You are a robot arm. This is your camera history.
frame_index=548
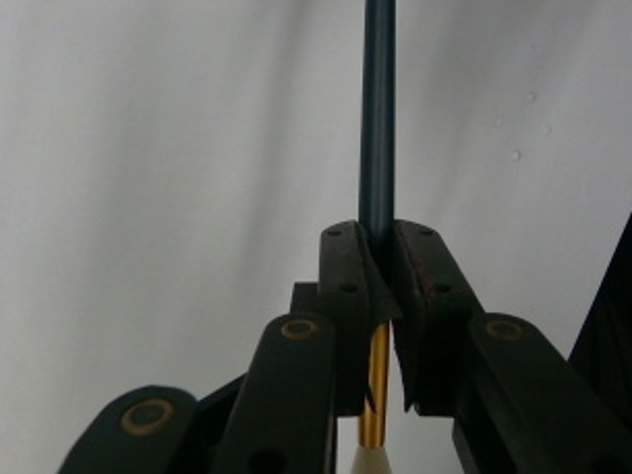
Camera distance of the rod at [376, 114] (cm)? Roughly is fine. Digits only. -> 9
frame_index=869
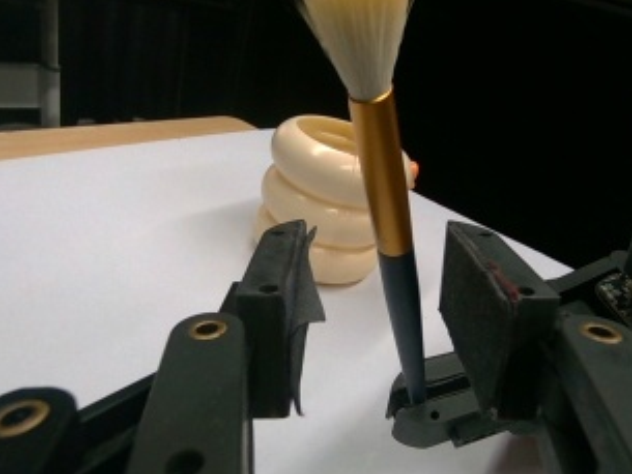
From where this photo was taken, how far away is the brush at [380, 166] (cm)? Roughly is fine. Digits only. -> 8
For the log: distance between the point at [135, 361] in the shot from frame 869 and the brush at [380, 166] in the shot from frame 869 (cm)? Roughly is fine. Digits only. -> 19
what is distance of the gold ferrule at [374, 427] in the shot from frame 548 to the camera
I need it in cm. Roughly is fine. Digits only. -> 9
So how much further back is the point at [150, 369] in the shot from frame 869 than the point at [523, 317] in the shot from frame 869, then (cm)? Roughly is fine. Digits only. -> 15
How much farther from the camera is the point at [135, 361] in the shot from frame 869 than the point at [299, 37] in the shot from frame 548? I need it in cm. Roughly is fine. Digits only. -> 6
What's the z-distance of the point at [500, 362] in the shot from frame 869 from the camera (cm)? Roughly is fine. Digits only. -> 8
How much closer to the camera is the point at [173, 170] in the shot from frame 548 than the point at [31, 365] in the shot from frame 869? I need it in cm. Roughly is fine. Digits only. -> 3
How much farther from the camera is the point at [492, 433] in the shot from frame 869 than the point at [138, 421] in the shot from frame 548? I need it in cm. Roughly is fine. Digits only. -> 10
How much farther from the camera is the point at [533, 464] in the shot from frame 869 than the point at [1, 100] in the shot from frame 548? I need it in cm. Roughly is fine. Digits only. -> 7
